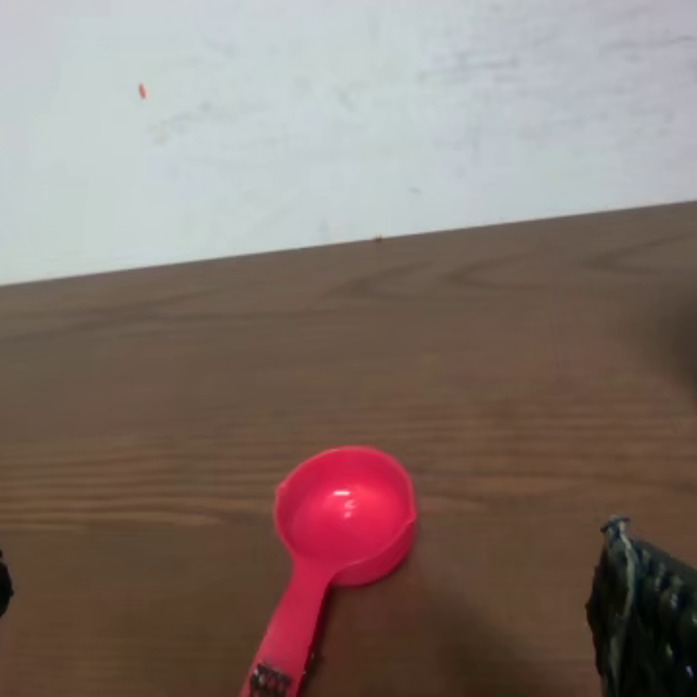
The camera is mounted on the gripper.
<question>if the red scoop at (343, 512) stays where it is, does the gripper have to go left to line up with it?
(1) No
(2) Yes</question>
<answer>(1) No</answer>
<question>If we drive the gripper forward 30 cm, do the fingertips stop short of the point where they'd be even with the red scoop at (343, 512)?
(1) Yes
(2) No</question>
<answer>(2) No</answer>
